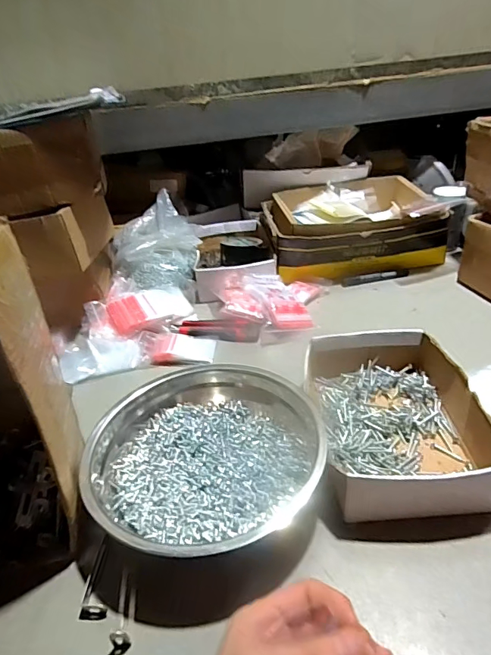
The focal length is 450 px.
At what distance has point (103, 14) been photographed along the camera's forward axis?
76.5 centimetres

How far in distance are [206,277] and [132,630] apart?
22.30 inches

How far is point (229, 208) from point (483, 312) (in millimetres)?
589

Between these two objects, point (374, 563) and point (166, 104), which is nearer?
point (374, 563)

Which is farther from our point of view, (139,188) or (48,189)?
(139,188)

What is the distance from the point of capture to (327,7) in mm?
785

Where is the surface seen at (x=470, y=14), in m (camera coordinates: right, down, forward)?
(0.422, -0.587, 0.833)

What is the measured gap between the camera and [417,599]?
15.04 inches

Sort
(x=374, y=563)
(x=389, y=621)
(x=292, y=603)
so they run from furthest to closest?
(x=374, y=563) > (x=389, y=621) > (x=292, y=603)

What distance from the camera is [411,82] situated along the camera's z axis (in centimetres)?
88.8

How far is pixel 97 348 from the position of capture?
0.71m

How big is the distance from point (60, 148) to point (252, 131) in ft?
1.32

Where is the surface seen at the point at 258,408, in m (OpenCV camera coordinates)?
(0.017, 0.103, 0.567)

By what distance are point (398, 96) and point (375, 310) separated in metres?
0.46

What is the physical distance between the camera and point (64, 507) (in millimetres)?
406

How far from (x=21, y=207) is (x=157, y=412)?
1.271 ft

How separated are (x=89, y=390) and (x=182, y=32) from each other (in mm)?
643

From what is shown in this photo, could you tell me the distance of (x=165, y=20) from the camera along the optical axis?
30.71 inches

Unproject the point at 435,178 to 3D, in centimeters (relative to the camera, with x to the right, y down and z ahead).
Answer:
(42.1, -33.1, 98.6)

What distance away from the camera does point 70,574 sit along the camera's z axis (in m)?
0.42

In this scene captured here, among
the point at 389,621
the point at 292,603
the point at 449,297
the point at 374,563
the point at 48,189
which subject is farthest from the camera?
the point at 449,297

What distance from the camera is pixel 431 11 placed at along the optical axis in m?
0.82
